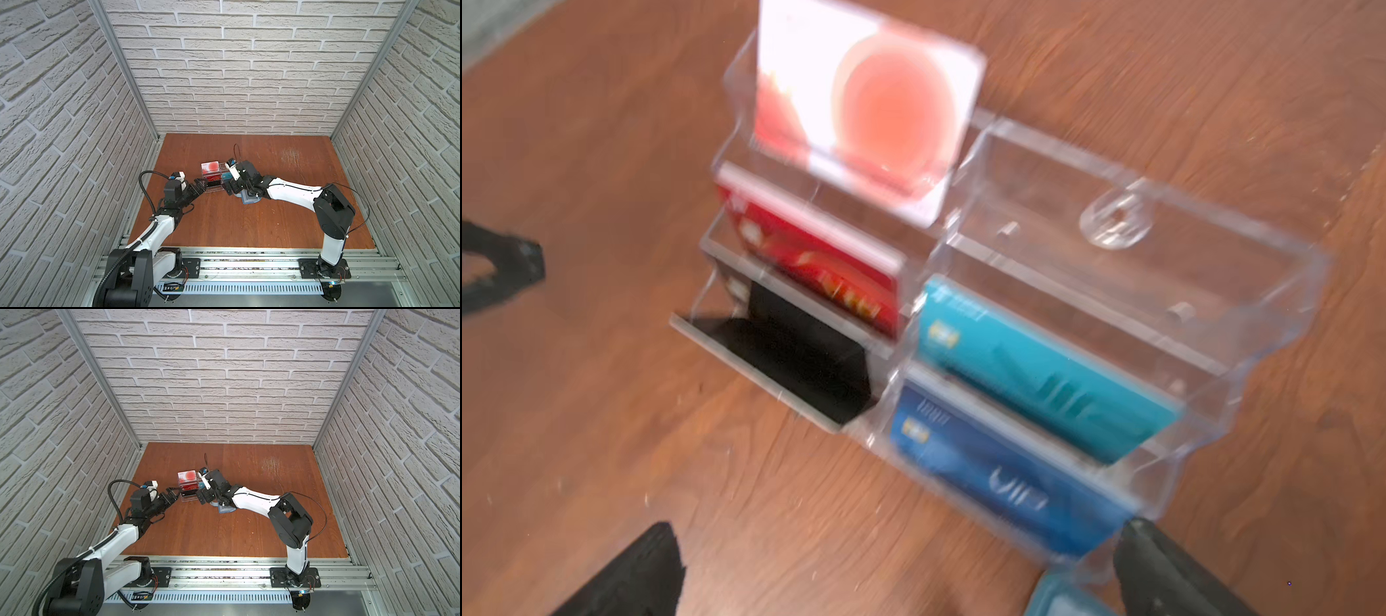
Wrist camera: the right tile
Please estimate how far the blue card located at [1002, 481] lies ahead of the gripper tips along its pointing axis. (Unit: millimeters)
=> 58 millimeters.
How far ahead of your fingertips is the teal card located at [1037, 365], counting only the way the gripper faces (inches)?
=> 2.5 inches.
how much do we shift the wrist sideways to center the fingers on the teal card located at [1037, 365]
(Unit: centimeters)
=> 4.9 centimeters right.
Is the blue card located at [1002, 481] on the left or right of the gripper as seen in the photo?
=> Right.
